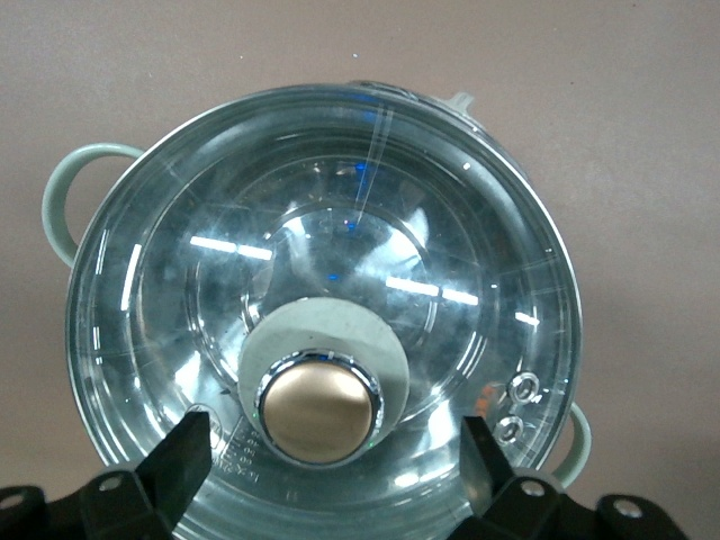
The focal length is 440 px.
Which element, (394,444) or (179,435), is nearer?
(179,435)

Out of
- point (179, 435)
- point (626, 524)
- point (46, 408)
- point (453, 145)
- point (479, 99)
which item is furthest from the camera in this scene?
point (46, 408)

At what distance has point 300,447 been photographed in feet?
0.48

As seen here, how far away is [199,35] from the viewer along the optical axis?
303 millimetres

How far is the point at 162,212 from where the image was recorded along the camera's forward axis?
0.677ft

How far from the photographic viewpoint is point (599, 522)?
0.10 metres

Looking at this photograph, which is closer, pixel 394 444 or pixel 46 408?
pixel 394 444

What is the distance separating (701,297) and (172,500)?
0.39 meters

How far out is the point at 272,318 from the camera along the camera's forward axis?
0.529ft

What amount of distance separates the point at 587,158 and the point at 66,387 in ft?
1.48

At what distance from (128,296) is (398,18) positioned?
0.819 feet

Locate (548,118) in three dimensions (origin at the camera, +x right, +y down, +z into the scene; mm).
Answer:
(133, -112, 311)

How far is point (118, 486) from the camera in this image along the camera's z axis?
103 mm

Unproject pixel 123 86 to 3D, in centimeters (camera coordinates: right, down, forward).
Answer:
(-17.3, -13.6, 31.1)

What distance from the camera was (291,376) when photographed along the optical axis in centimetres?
14.3

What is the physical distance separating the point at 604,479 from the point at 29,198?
1.696 feet

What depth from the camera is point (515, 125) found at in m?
0.31

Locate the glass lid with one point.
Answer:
(327, 305)
